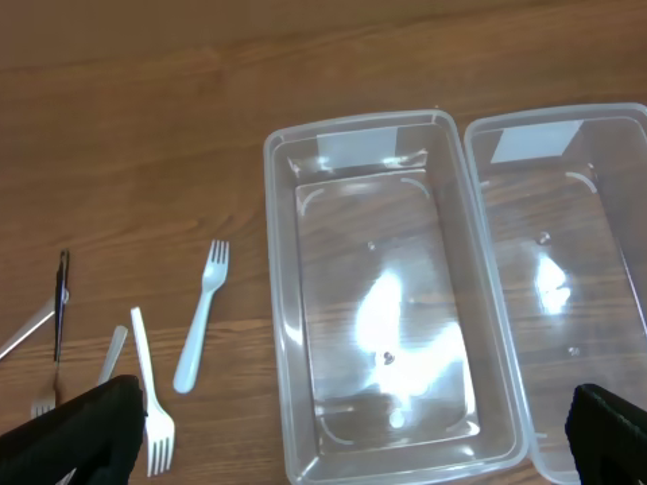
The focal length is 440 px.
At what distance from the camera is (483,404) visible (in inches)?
16.31

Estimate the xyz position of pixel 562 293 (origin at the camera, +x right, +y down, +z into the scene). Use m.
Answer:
(0.251, 0.053, 0.440)

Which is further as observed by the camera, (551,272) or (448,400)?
(551,272)

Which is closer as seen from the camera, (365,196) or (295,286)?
(295,286)

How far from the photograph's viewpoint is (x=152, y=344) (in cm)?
47.2

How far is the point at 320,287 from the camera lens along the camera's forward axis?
1.550 ft

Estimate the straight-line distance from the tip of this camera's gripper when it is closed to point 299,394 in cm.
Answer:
31.7

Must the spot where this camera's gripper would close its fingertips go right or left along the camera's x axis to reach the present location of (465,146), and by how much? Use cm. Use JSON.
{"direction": "right", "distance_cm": 12.7}

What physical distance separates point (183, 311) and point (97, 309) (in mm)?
96

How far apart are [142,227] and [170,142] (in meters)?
0.113

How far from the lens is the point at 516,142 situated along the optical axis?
1.432 feet

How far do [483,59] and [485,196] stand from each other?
19.4 centimetres

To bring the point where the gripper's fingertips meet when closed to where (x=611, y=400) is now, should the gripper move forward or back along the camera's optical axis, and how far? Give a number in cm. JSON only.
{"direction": "back", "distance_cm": 1.7}

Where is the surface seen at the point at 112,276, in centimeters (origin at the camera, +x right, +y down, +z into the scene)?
(-23.2, 3.8, 50.3)

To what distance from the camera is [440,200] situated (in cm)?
48.9

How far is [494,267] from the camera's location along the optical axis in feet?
1.185

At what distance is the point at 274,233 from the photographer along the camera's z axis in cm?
40.4

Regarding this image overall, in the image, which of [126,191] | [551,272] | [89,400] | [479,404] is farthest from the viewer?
[126,191]

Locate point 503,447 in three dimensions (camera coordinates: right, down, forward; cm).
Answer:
(14.1, 16.1, 33.0)

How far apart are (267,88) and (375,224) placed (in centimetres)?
23.2

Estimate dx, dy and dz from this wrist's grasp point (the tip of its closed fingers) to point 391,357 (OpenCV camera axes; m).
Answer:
(0.063, 0.083, 0.345)

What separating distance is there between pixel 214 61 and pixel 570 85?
1.505 feet

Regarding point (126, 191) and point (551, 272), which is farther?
point (126, 191)

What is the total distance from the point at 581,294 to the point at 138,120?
1.841 ft

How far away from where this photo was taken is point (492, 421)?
1.322 feet

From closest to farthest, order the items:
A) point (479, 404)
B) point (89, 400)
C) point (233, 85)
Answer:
point (89, 400)
point (479, 404)
point (233, 85)

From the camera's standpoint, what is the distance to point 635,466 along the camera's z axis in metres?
0.070
